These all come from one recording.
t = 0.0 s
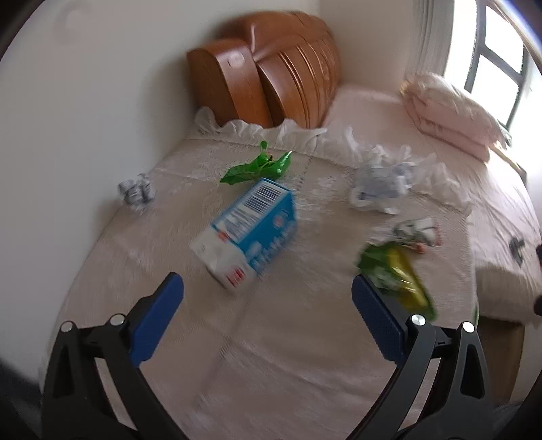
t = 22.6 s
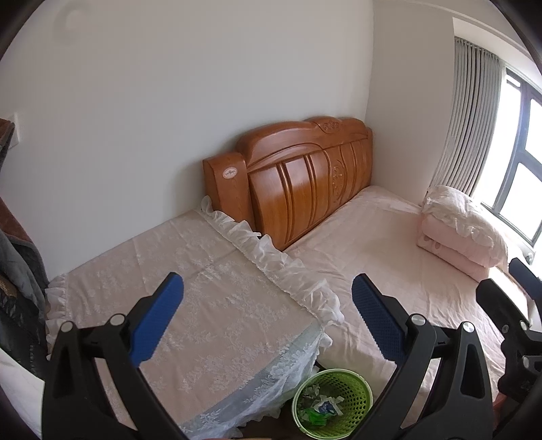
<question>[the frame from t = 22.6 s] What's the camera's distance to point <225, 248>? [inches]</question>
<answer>Maybe 23.5 inches.</answer>
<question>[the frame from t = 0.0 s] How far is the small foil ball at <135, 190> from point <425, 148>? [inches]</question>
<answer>Best guess: 49.5 inches.</answer>
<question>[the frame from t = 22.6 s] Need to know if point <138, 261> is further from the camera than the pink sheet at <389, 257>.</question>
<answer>nope</answer>
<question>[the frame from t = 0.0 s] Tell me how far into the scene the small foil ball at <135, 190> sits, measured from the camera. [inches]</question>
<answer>Maybe 11.2 inches.</answer>
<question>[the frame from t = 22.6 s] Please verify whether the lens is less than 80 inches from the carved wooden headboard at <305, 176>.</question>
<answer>yep</answer>
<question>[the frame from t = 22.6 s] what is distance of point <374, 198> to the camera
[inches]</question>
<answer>It's roughly 58.9 inches from the lens.</answer>
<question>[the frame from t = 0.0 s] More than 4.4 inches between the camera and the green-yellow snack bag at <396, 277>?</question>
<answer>yep</answer>
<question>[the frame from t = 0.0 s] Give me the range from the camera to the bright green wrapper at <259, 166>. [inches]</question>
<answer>About 10.6 inches from the camera.</answer>
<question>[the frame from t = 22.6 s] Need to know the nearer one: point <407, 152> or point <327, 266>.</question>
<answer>Point <327, 266> is the nearer one.</answer>
